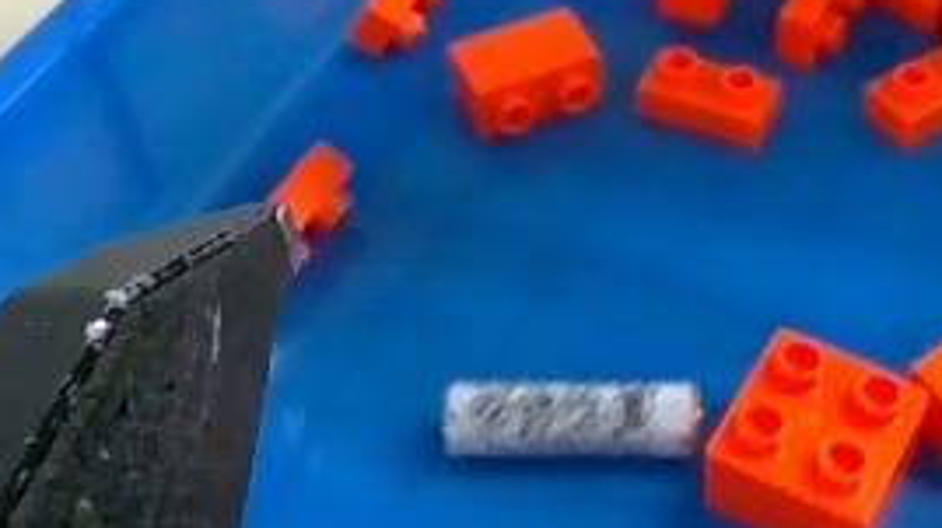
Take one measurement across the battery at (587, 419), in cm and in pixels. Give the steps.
Physical size ~ 4.6 cm
Opposite edges: (446, 419), (702, 419)
Apparent size = 702 - 446 = 256 px
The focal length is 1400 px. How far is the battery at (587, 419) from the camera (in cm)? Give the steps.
Depth = focal length * physical size / apparent size = 1400 * 4.6 / 256 = 25.2 cm
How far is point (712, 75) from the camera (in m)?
0.318
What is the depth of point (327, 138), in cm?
31.6
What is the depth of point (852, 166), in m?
0.307
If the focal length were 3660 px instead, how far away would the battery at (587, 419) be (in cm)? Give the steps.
Depth = focal length * physical size / apparent size = 3660 * 4.6 / 256 = 65.8 cm
